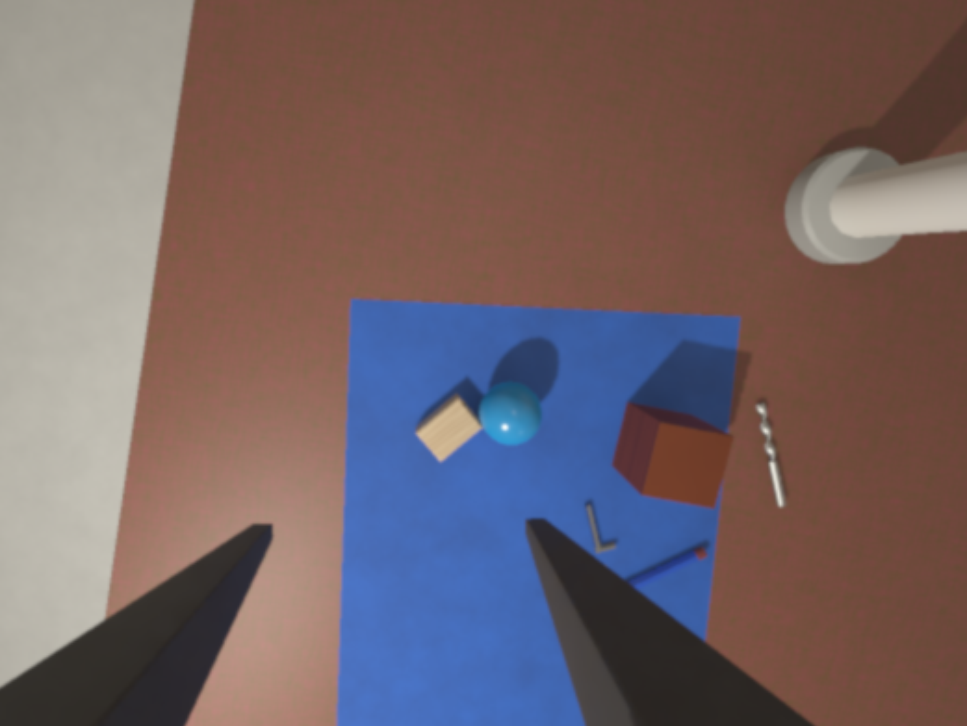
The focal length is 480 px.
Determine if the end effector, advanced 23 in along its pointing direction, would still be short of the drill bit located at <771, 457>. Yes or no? No.
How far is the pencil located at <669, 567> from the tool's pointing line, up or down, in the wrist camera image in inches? 6.7 in down.
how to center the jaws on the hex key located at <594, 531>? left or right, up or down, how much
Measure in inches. 6.0 in right and 5.5 in down.
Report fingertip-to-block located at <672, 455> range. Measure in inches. Around 11.0 in.
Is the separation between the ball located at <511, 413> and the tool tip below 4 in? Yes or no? No.
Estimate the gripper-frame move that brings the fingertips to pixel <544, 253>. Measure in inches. 4.2 in right, 3.9 in up and 9.9 in forward.
